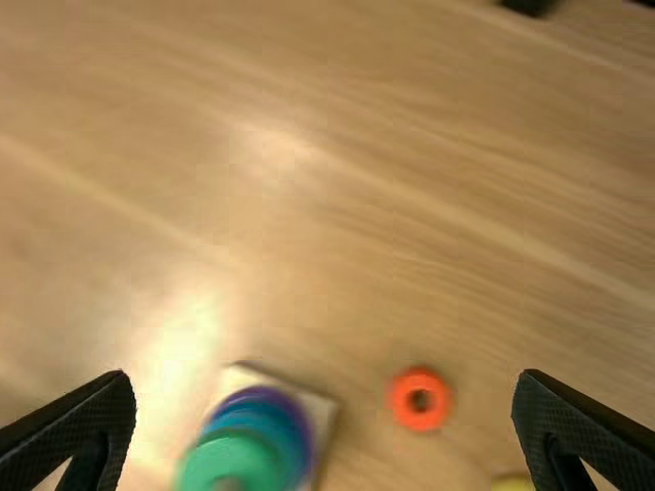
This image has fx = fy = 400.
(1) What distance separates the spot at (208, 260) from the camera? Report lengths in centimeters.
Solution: Roughly 32 cm.
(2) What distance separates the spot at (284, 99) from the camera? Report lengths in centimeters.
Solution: Roughly 34 cm.
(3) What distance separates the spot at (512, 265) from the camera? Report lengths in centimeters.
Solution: Roughly 30 cm.
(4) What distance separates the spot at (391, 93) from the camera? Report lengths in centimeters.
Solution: Roughly 33 cm.
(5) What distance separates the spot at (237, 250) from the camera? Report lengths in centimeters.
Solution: Roughly 32 cm.
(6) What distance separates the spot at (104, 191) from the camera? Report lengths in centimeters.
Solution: Roughly 34 cm.
